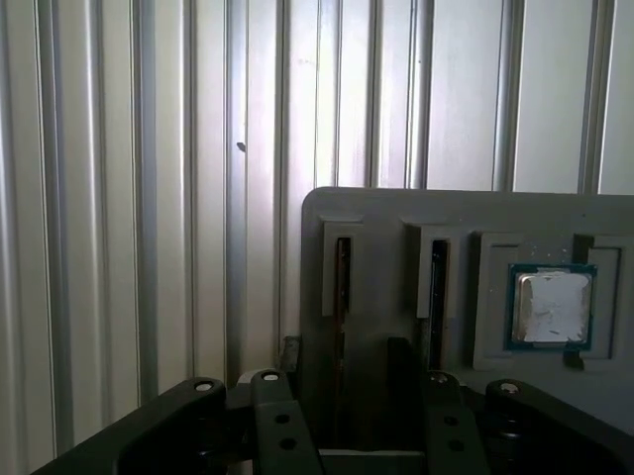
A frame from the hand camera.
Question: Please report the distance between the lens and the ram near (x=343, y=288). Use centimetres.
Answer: 15.0

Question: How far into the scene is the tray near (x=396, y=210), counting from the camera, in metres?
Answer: 0.165

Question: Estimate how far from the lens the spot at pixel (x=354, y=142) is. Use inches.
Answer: 6.7

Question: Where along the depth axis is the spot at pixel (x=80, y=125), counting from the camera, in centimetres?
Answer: 16.9

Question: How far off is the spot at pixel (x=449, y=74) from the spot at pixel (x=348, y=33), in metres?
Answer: 0.047

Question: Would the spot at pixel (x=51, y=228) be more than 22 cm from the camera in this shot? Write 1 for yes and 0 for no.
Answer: 0

